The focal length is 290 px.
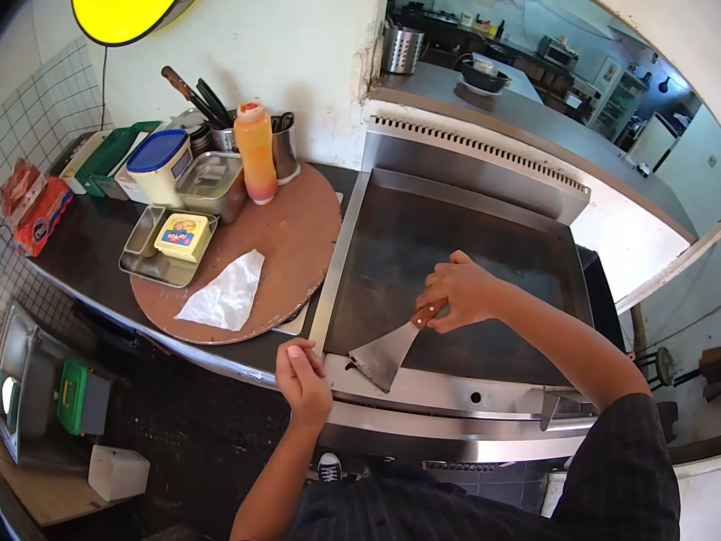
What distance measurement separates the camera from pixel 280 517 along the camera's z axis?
272 mm

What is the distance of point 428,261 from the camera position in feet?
1.997

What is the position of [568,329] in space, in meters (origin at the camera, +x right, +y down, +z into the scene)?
(0.258, 0.073, 0.291)

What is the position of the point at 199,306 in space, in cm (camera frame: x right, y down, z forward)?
(-34.3, 7.3, 54.8)

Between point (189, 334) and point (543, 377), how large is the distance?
0.730m

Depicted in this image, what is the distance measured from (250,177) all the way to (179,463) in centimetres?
138.7

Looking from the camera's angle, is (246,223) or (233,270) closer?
(233,270)

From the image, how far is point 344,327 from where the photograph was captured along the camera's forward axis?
49.9cm

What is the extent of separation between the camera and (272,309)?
0.584 metres

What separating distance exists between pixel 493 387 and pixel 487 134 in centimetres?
60.0

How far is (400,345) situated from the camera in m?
0.457

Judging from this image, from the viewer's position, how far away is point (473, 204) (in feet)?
2.193

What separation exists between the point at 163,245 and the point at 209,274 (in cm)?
13.6

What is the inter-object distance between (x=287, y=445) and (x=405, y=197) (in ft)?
1.854

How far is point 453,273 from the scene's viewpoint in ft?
1.348

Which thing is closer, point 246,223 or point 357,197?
point 357,197

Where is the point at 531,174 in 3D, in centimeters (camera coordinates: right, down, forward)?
(41.0, -23.5, 59.2)

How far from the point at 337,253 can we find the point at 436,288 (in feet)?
0.701

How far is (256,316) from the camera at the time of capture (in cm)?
56.4

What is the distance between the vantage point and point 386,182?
0.672 m
